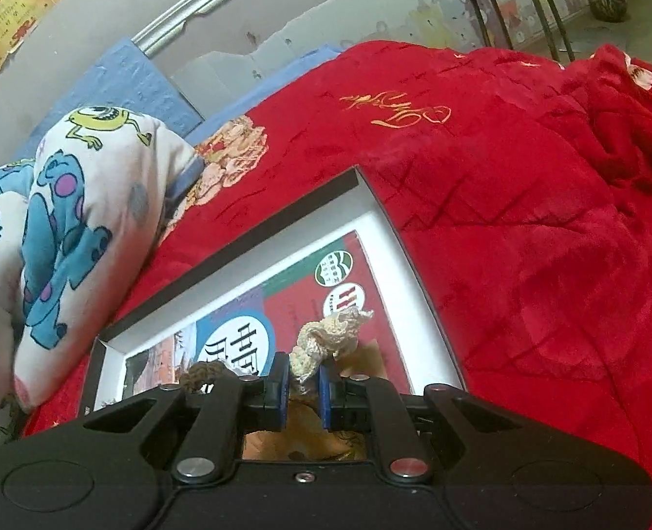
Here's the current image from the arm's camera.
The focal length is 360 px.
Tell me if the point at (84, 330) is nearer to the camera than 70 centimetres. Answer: Yes.
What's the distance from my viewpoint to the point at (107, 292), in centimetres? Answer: The point at (107, 292) sits about 41.5 centimetres away.
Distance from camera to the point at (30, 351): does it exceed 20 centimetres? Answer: Yes.
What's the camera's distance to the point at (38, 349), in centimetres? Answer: 37.9 centimetres.
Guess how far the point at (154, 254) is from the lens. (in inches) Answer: I'd say 18.9 inches.
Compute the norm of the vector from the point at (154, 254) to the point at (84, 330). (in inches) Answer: About 5.9 inches, straight-line.
